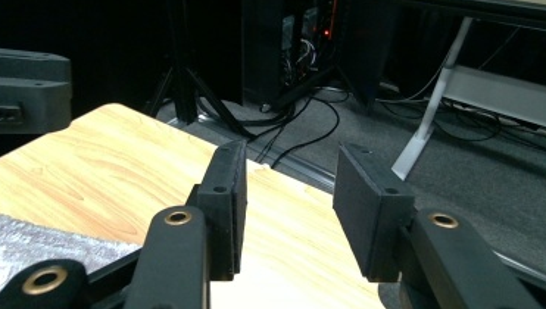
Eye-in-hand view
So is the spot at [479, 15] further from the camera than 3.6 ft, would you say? No.
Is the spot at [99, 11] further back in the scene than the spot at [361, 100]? No.
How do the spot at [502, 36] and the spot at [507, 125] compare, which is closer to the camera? The spot at [502, 36].
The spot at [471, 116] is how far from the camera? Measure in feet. 5.7 ft.
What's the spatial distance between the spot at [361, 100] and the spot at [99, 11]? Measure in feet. 3.8 ft.
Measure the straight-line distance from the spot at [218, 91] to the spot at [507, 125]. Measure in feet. 4.9 ft.
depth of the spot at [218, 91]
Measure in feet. 5.6 ft.
